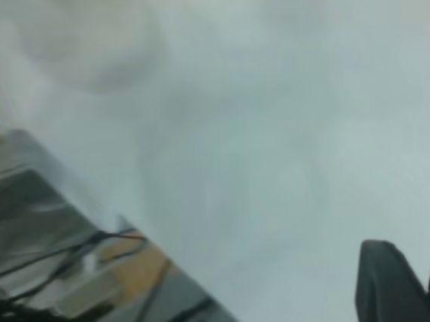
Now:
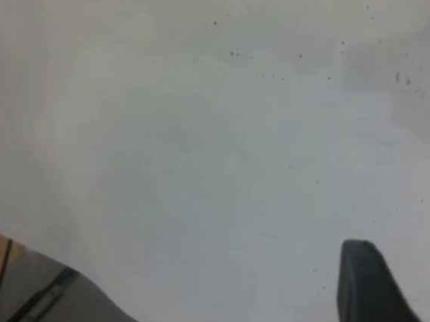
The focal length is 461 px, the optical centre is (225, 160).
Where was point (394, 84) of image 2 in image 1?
out of view
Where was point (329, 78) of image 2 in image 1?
out of view
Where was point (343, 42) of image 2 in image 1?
out of view
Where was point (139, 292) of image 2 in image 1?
out of view
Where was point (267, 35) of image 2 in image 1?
out of view
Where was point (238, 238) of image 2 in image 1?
out of view
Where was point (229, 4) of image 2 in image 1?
out of view
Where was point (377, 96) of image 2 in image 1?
out of view
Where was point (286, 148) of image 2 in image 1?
out of view
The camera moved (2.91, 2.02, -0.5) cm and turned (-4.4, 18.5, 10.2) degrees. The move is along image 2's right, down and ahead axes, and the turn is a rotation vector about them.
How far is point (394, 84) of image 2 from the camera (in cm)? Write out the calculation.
Match in image 1: out of view, so can't triangulate
Depth ≈ 20.5 cm
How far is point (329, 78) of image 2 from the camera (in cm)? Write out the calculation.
Match in image 1: out of view, so can't triangulate
Depth ≈ 21.4 cm
